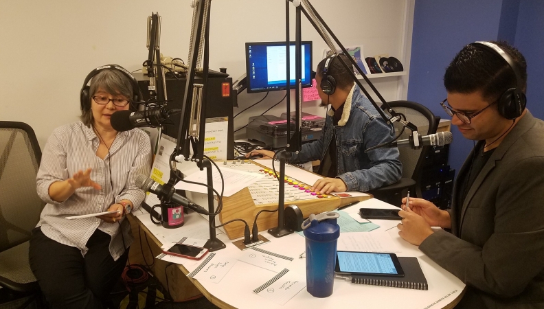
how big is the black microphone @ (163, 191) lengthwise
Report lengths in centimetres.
20 centimetres

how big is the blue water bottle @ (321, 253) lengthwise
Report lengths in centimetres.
19 centimetres

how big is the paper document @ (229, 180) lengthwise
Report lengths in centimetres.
27 centimetres

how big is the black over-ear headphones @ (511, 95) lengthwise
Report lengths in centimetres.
18 centimetres

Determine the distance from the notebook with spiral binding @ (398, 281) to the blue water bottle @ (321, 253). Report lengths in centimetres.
23 centimetres

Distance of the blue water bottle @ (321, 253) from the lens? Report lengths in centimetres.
125 centimetres

